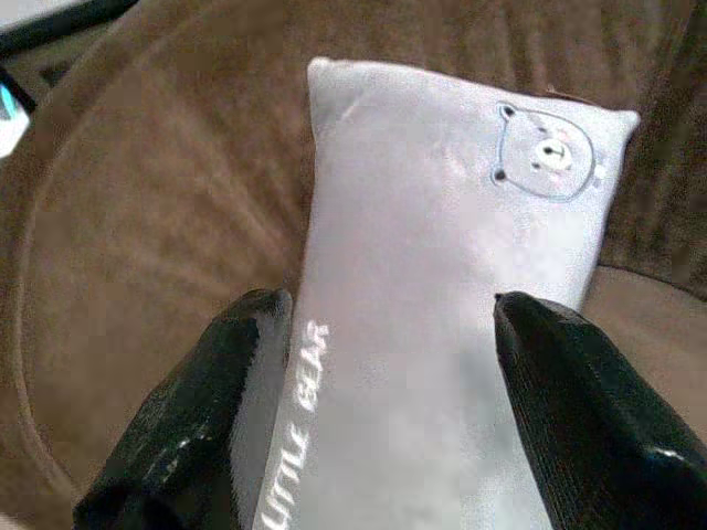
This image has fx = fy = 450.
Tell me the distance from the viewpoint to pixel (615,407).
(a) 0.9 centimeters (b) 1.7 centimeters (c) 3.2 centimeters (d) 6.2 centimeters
d
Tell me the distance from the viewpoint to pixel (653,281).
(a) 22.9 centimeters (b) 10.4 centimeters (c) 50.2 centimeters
c
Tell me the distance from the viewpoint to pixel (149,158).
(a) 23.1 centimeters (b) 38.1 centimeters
b
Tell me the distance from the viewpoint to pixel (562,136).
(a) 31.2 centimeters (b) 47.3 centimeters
a
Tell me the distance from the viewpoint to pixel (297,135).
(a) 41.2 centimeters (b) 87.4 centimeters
a
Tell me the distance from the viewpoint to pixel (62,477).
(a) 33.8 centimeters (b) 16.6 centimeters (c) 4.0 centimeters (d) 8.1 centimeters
a
